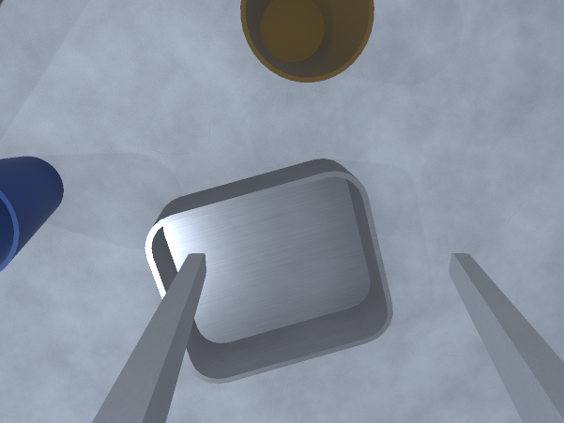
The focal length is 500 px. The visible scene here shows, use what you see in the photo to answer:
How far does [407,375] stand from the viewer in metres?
0.485

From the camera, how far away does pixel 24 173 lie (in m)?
0.349

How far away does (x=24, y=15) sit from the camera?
14.83 inches

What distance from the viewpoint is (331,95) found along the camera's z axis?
1.343ft

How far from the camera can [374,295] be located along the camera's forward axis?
17.21 inches

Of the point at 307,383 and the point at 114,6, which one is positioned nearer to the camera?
the point at 114,6

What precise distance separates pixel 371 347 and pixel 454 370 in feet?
0.297

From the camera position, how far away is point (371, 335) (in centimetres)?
40.4

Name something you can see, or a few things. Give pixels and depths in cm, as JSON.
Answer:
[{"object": "bin", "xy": [276, 269], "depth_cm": 44.2}, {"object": "cup", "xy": [307, 29], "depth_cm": 39.1}]

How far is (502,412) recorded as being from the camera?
0.505 m

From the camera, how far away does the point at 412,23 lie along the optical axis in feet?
1.310

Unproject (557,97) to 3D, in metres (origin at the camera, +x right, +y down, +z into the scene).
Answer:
(0.238, -0.099, 0.424)

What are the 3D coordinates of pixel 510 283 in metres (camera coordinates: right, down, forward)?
(0.217, 0.069, 0.467)

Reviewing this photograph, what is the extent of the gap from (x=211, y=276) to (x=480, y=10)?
316 millimetres

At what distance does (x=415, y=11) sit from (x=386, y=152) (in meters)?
0.115

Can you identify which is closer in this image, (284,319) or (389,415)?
(284,319)

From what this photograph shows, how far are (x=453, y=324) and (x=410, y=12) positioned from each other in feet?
0.938
